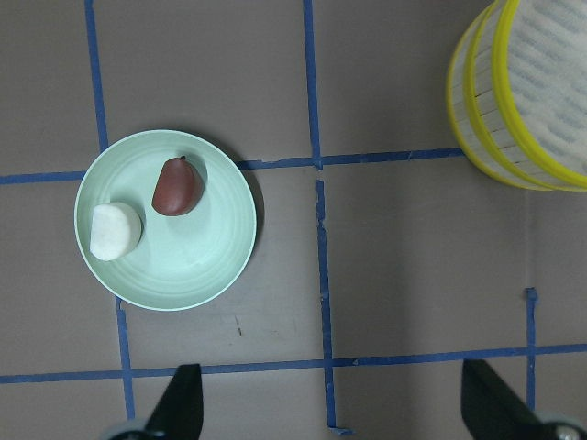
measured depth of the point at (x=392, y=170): 48.3 centimeters.
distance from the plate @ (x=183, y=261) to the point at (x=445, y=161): 32.0 centimeters.
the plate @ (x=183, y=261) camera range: 49.2 centimeters.
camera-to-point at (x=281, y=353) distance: 50.6 centimeters.
